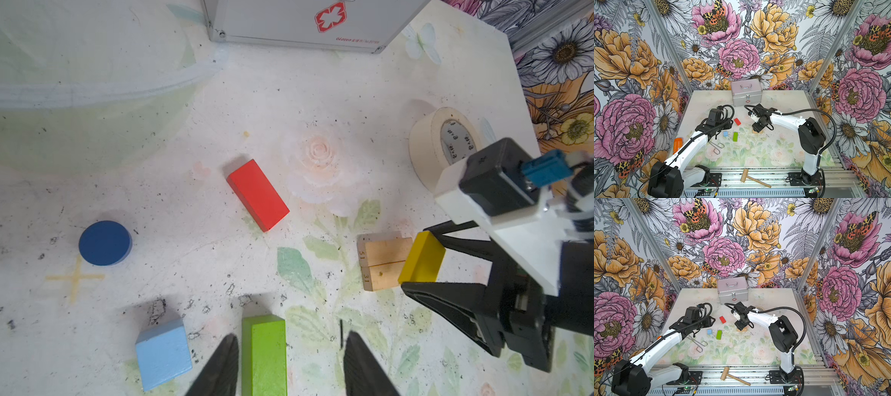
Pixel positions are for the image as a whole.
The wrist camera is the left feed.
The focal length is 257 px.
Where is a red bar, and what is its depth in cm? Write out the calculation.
Position in the image: (257, 194)
Endpoints: (238, 168), (277, 223)
Size in pixels = sqrt((277 - 238)^2 + (223 - 168)^2) = 67 px
Actual size ≈ 6.0 cm
Depth = focal length * actual size / size in pixels = 257 * 6.0 / 67 = 23.0 cm
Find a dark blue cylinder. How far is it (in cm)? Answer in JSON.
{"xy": [104, 243], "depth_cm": 18.3}
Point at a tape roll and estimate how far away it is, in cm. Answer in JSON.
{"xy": [426, 149], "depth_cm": 34.3}
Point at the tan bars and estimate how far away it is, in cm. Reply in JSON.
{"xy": [384, 263], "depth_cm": 28.9}
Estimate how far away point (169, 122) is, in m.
0.234
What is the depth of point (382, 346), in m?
0.283
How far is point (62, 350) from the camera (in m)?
0.174
